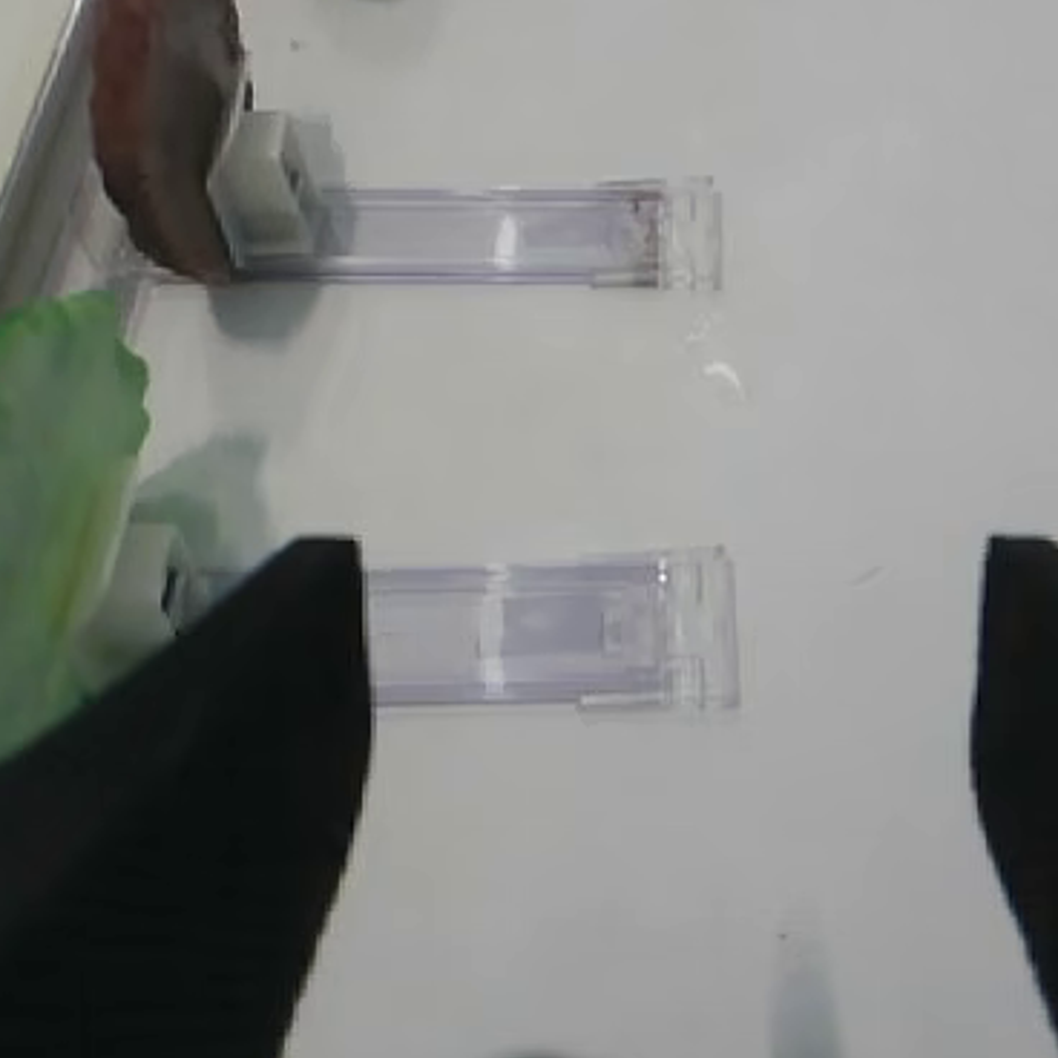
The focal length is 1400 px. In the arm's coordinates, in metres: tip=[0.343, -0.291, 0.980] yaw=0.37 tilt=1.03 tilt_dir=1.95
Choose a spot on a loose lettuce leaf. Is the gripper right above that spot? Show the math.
Loose lettuce leaf: at (21, 498)
Spot straight below the gripper: below the image
Gap right in the image ~ -0.125 m
Gap up in the image ~ 0.085 m
Image right, in the arm's axes = (cos(yaw), sin(yaw)) = (cos(0.37), sin(0.37)) = (0.932, 0.362)
Image up, in the arm's axes = (-sin(yaw), cos(yaw)) = (-0.362, 0.932)
Move = gap right * image right + gap up * image up = -0.125 * (0.932, 0.362) + 0.085 * (-0.362, 0.932) = (-0.147, 0.034) m
Goal = tip + move = (0.343, -0.291) + (-0.147, 0.034) = (0.196, -0.257) m
Distance to move = sqrt((-0.147)**2 + 0.034**2) = 0.151 m
Lined up (within 0.02 m)? 0.151 >= 0.02, so no
